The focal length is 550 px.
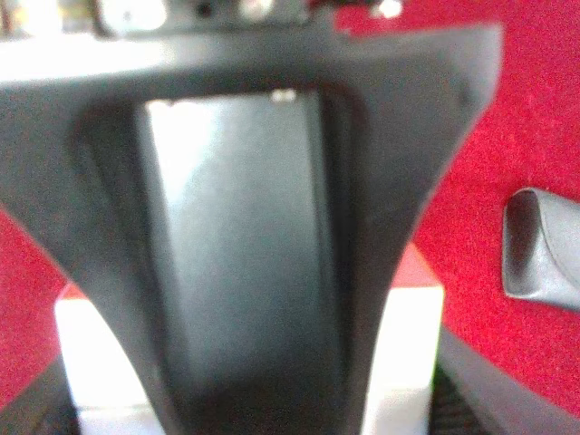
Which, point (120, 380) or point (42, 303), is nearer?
point (120, 380)

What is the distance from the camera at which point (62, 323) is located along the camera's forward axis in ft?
0.288

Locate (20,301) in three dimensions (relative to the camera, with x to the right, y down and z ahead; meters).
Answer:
(-0.158, 0.042, 0.322)

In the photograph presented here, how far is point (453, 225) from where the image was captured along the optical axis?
0.337 m

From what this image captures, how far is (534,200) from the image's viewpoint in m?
0.321

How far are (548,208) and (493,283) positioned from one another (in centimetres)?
5.3

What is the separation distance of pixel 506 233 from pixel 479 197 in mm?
27

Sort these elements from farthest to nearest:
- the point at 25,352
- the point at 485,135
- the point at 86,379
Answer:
the point at 485,135 > the point at 25,352 > the point at 86,379

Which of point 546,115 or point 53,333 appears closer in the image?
point 53,333

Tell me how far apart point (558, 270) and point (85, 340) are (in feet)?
0.953

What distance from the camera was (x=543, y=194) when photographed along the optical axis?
31.9 cm

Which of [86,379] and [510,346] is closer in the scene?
[86,379]

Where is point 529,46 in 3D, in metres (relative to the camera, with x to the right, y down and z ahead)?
(0.155, -0.121, 0.372)

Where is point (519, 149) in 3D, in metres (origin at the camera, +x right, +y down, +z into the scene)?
(0.141, -0.050, 0.352)

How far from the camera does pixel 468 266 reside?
1.097 ft

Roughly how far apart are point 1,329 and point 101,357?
266 mm

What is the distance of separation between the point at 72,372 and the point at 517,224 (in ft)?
0.957

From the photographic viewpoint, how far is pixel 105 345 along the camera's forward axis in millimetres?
90

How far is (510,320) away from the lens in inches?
13.12

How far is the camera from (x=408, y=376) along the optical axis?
0.098 m

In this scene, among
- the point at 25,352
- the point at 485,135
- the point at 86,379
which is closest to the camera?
the point at 86,379

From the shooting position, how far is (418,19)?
1.251 feet

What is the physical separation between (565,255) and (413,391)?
10.04 inches
